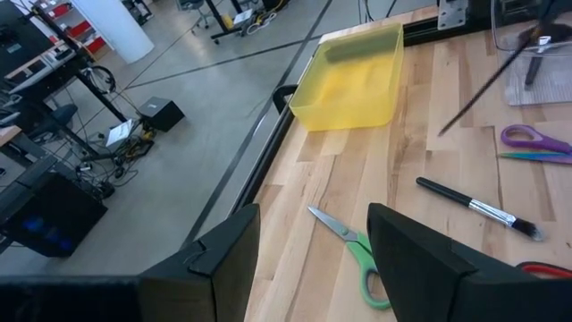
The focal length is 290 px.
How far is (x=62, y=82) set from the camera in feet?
9.026

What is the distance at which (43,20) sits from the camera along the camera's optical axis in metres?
2.468

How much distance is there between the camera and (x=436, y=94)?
1.648 ft

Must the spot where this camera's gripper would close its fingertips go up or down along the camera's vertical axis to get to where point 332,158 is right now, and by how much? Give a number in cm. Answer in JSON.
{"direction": "up", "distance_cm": 2.8}

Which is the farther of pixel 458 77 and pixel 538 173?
pixel 458 77

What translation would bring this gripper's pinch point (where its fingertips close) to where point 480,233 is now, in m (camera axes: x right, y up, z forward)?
(0.204, -0.059, 0.211)

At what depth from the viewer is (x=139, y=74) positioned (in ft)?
16.572

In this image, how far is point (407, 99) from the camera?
0.523 m

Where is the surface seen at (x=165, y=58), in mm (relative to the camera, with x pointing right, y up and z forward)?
(-2174, 1860, 5095)

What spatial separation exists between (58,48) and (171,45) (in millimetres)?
3000

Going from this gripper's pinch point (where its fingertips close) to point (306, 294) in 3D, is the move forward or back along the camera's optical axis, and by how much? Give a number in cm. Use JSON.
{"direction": "forward", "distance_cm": 24.8}

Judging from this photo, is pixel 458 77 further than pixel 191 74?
No

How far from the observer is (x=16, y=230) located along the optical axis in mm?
1912

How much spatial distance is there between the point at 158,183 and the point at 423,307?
8.558 ft

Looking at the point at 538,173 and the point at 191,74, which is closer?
the point at 538,173

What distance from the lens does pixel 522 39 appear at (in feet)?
1.617

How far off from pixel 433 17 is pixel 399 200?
485 millimetres

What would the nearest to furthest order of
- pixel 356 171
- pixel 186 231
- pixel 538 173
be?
pixel 538 173, pixel 356 171, pixel 186 231

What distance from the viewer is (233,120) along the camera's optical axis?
8.623 feet

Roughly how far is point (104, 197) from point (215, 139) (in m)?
1.164

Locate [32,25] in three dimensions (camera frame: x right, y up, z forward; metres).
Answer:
(-2.210, 1.193, 2.478)

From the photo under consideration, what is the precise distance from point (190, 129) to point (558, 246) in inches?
114.91

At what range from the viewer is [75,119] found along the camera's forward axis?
12.770ft

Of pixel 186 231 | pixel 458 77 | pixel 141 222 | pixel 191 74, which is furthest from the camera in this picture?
pixel 191 74

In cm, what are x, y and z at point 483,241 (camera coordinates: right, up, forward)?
(21.3, -8.5, 31.4)

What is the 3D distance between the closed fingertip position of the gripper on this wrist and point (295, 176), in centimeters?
40.0

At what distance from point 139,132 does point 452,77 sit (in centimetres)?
332.5
